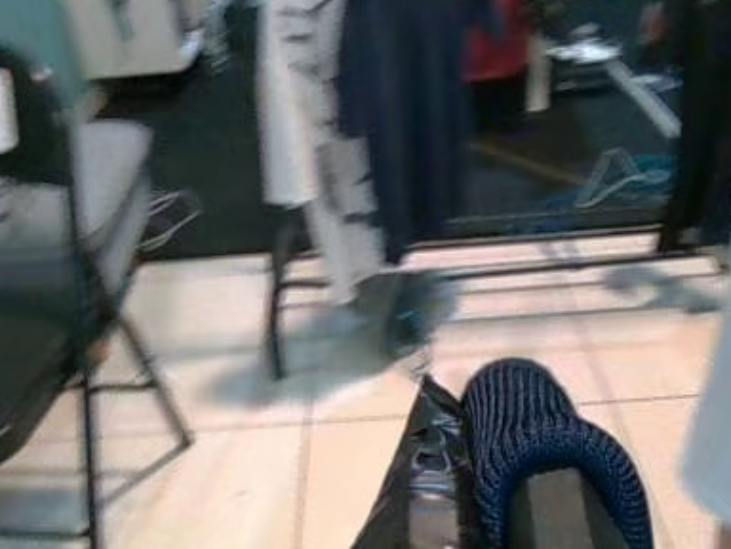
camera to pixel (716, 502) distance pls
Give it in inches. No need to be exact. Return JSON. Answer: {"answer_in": 22}
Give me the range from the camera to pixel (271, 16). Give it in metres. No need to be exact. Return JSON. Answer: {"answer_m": 1.10}
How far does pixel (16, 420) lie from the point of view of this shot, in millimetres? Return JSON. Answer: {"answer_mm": 857}
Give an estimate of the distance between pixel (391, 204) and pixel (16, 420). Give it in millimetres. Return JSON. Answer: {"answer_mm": 648}
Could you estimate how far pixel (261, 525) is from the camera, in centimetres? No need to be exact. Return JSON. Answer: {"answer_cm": 114}
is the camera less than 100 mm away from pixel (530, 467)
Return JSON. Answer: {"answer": true}
